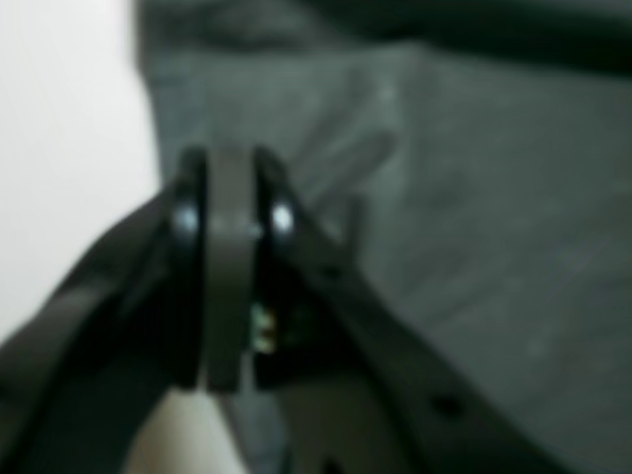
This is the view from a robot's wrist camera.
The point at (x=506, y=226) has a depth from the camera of 19 centimetres.
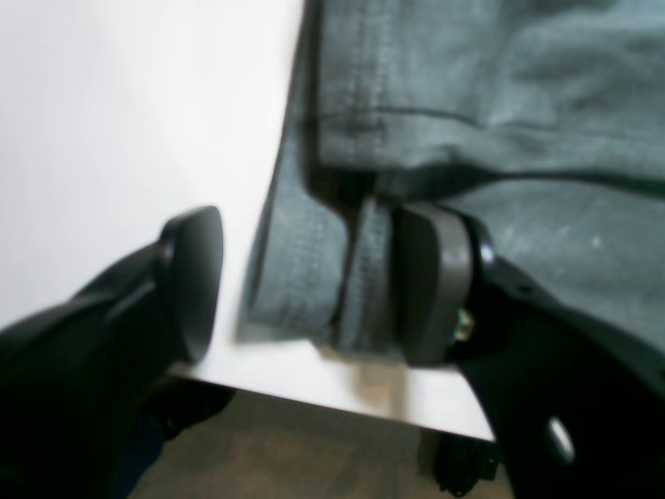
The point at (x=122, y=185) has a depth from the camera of 11 centimetres.
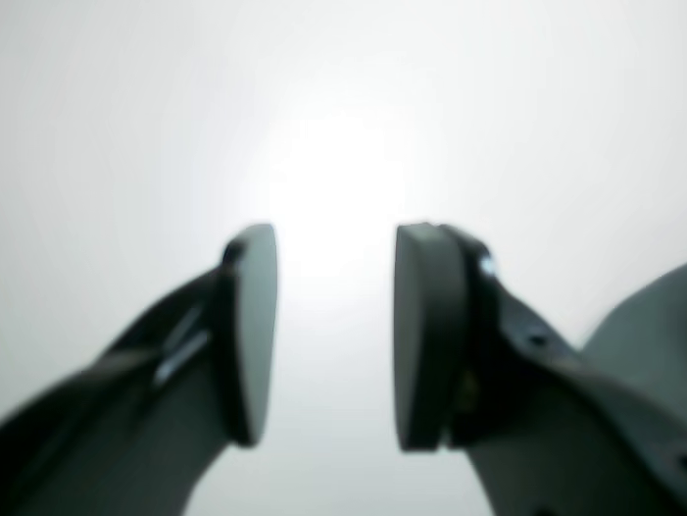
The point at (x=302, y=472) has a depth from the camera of 23 centimetres.
